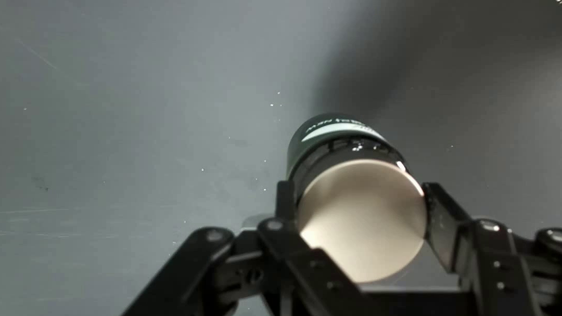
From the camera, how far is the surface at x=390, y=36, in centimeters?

33.8 centimeters.

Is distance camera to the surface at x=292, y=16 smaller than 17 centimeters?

No.

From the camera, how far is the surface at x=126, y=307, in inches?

17.3 inches.

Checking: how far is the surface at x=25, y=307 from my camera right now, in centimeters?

45.1 centimeters.

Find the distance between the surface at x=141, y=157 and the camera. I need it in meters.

0.387 meters.

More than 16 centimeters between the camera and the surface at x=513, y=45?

Yes.

